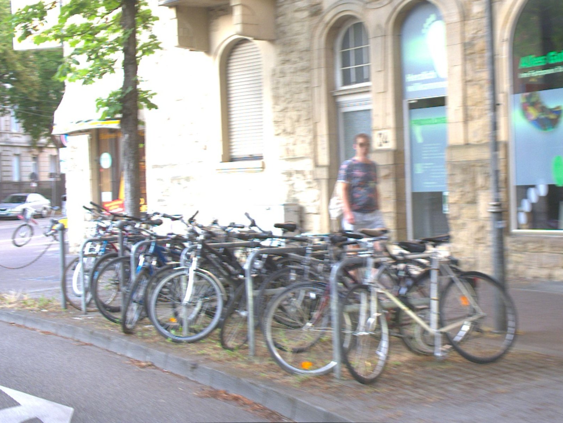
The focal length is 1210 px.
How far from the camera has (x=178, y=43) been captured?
70.4 ft

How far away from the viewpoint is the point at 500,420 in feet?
23.5

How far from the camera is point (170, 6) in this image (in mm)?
20112

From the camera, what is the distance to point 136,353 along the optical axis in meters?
11.3

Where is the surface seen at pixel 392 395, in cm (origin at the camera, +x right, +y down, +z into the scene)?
(74, 123, 810)

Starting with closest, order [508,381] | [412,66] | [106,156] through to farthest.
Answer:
[508,381]
[412,66]
[106,156]

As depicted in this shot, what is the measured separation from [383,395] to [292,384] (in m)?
0.90

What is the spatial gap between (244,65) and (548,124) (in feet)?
23.6

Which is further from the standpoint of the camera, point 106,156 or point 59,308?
point 106,156

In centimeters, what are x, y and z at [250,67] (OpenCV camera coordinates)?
(-52, -241, 2024)

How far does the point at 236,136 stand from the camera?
20.5 meters

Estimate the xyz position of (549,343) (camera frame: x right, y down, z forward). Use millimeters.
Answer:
(2226, 1089, 10025)

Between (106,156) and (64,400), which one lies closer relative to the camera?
(64,400)

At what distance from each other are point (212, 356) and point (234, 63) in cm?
1088

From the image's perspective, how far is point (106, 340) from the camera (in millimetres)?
12066

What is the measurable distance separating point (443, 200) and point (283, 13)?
4024mm

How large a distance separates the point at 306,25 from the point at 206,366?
9.82 meters

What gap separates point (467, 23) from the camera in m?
15.6

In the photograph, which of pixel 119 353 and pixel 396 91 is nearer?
pixel 119 353

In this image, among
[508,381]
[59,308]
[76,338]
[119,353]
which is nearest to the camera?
[508,381]

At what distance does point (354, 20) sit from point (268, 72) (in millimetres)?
2368

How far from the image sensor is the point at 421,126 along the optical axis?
1689 centimetres

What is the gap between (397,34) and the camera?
16829 millimetres
